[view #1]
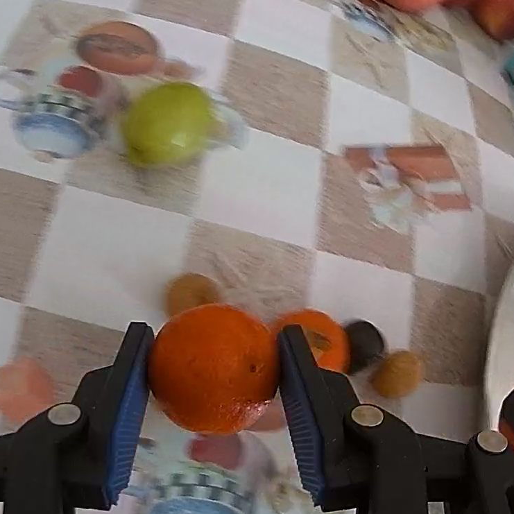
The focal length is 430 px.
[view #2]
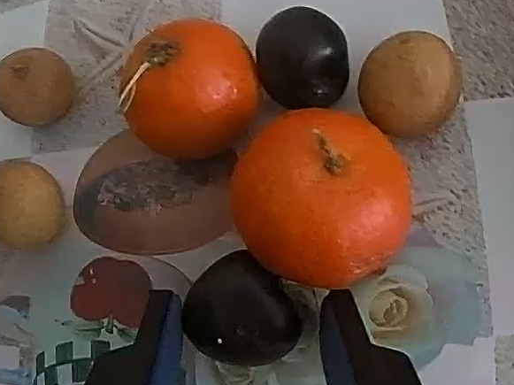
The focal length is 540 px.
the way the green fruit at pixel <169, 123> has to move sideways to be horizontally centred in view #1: right.
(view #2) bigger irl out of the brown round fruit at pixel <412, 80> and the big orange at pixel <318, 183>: the big orange
